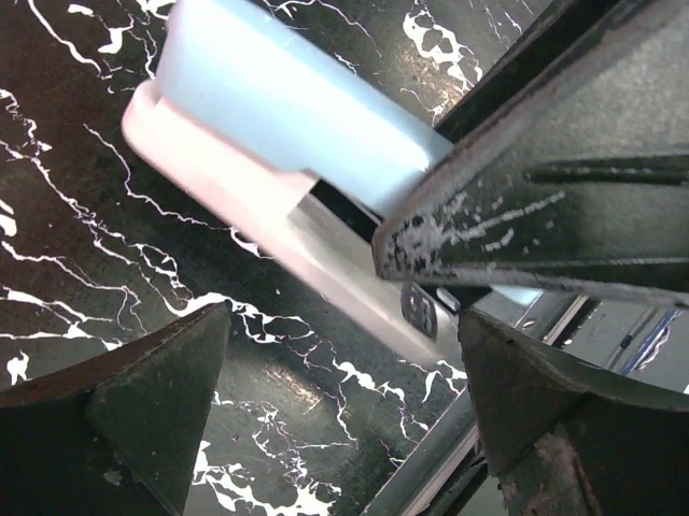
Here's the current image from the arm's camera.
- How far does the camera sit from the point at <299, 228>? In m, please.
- 0.098 m
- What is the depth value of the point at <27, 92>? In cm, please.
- 21.5 cm
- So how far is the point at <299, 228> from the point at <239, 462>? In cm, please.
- 22.2 cm
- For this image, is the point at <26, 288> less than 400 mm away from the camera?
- yes
